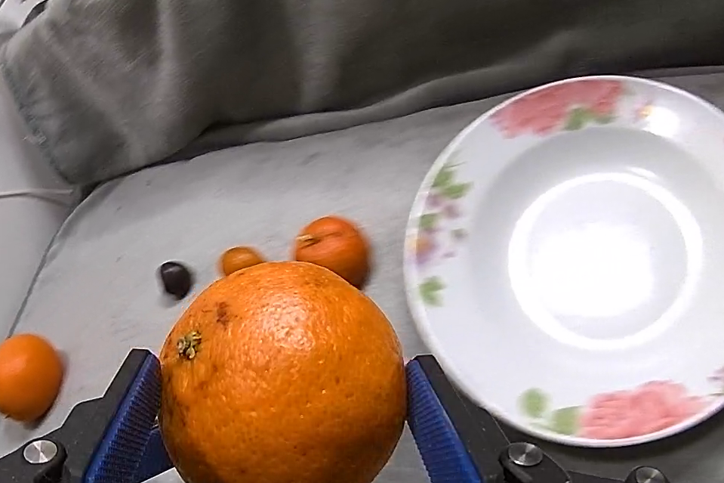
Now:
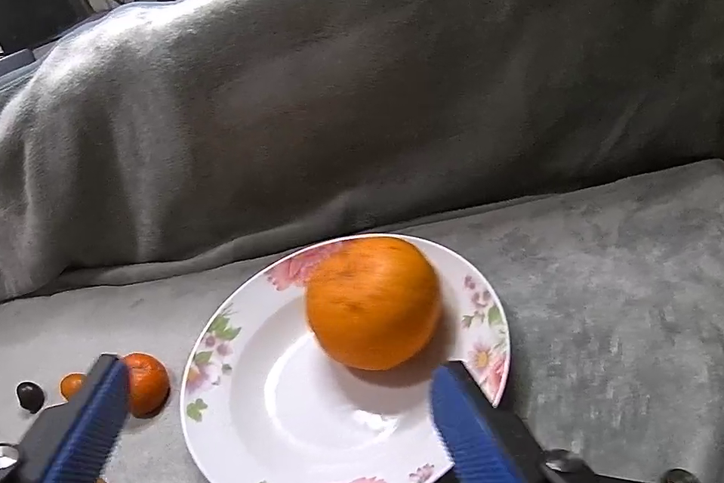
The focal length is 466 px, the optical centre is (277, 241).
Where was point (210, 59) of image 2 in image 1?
out of view
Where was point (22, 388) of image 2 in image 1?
[165, 270]
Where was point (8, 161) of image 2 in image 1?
[137, 0]
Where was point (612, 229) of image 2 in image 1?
out of view
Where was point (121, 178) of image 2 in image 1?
[287, 7]
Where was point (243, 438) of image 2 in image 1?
[495, 326]
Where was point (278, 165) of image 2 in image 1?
out of view
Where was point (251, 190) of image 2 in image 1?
[460, 18]
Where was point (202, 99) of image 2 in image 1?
out of view
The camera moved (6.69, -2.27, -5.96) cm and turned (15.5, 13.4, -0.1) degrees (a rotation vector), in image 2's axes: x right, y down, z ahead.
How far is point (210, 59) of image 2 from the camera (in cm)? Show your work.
Match in image 1: out of view, so can't triangulate
Depth ≈ 27.9 cm
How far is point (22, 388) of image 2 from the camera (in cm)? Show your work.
Match in image 1: (165, 270)
Lens distortion: too large to triangulate
Depth ≈ 33.4 cm
